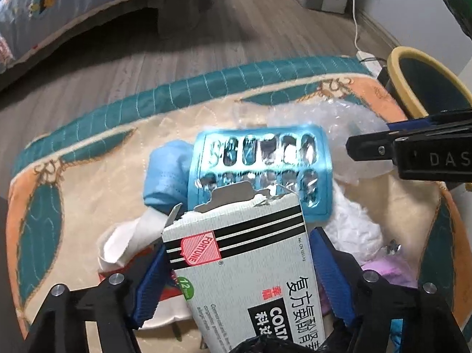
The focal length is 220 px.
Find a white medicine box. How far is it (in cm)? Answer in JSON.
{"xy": [252, 270], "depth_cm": 10.3}
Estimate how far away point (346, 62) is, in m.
0.239
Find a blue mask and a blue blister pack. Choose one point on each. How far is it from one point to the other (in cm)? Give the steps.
Blue mask: pixel (165, 173), depth ≈ 15.0 cm
Blue blister pack: pixel (263, 169), depth ≈ 14.3 cm
Offset across the image ≈ 6.7 cm
Depth offset = 15.0 - 14.3 = 0.7 cm
Distance = √(offset across the image² + depth offset²) = √(6.7² + 0.7²) = 6.7 cm
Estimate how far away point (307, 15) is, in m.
0.798
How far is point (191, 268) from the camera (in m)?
0.100
